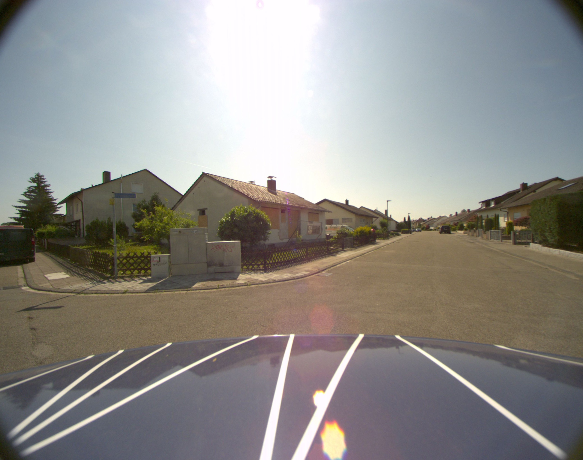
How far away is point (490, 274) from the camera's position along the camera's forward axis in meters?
7.03

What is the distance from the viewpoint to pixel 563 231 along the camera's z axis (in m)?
9.80

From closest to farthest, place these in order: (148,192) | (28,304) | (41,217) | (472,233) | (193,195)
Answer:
1. (28,304)
2. (193,195)
3. (148,192)
4. (472,233)
5. (41,217)

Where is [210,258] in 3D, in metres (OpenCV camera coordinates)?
(-2.79, 0.89, 6.98)

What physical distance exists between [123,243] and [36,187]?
149 ft

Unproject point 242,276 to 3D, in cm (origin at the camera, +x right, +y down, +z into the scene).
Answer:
(-174, 155, 717)

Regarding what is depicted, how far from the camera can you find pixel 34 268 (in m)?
10.2

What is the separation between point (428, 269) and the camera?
8049mm

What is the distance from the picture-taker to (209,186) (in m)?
15.8

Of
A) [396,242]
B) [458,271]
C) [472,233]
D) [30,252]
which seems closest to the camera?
[458,271]

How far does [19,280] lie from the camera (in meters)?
7.75

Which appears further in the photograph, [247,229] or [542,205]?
[542,205]

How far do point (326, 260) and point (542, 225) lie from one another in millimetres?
12099

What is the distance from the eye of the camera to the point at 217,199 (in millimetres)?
15211

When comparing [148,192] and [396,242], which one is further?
[148,192]

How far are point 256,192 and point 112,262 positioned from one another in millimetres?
11911

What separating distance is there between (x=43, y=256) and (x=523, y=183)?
218ft

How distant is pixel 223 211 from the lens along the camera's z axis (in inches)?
584

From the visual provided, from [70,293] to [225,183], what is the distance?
1079 centimetres

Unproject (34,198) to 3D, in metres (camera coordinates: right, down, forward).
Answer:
(-49.63, -6.42, 39.31)

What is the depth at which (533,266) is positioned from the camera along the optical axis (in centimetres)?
852

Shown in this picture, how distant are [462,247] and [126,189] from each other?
3665cm

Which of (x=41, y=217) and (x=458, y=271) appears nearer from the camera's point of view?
(x=458, y=271)
